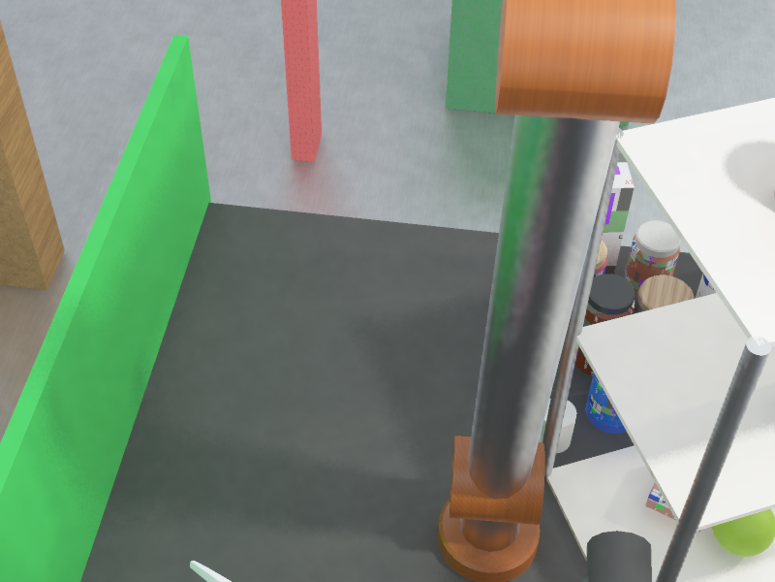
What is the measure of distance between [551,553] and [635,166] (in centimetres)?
57.0

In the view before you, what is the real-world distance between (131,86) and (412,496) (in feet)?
7.25

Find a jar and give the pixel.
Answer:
[652, 253]

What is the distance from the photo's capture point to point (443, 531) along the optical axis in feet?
4.59

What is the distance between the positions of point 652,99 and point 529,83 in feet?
0.24

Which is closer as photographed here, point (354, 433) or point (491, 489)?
point (491, 489)

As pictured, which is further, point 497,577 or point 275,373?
point 275,373

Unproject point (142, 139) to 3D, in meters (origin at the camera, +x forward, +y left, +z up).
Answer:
(1.455, 0.302, 0.187)

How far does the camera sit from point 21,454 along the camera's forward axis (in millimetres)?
1161

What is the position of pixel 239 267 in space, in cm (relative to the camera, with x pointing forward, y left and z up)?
(172.4, 21.6, 3.5)

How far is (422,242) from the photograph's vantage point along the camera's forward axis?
1762 millimetres

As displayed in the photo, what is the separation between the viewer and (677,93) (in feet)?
11.08

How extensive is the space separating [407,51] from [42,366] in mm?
2439

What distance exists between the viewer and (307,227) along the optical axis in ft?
5.84

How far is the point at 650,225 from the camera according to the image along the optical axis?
163.9 centimetres

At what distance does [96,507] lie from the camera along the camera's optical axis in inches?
55.84

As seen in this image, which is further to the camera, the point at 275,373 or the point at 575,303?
the point at 275,373

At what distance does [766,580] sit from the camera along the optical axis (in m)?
1.39
